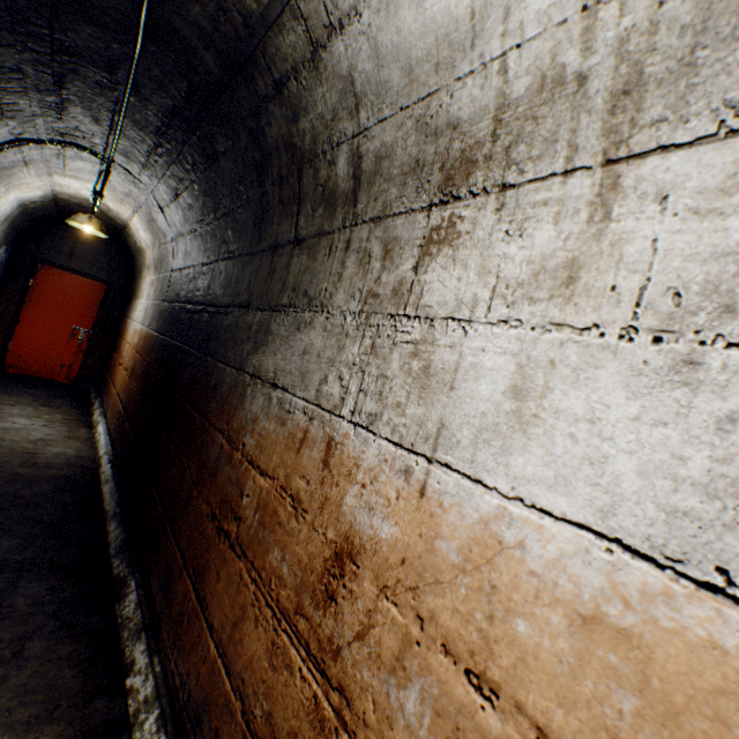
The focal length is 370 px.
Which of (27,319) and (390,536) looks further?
(27,319)

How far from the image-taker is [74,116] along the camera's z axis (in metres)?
2.86

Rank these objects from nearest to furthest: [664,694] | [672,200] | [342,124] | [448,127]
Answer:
[664,694]
[672,200]
[448,127]
[342,124]

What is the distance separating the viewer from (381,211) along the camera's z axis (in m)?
1.25

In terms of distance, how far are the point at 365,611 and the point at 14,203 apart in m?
6.43

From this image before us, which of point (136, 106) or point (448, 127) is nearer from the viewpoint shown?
point (448, 127)

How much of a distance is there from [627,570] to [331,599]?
0.74m

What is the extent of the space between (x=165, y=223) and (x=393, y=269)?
12.5 ft

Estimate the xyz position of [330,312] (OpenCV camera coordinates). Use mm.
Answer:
(-144, -213, 1380)

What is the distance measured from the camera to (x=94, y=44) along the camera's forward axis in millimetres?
2012

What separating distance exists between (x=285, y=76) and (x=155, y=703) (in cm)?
275

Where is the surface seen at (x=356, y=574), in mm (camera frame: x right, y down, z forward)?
(-35, 534, 963)

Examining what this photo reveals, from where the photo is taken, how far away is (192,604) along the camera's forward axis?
64.9 inches

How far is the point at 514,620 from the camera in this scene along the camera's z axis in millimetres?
656

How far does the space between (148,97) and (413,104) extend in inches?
85.3

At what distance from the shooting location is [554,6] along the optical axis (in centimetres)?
78

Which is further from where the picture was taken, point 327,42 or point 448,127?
point 327,42

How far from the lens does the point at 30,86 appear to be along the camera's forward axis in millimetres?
2396

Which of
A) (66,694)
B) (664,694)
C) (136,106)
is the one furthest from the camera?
(136,106)

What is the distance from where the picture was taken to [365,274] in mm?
1264

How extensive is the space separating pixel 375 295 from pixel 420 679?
99cm

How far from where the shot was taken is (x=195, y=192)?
2926 millimetres

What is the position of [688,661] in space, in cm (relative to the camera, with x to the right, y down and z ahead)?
(42, 38, 49)
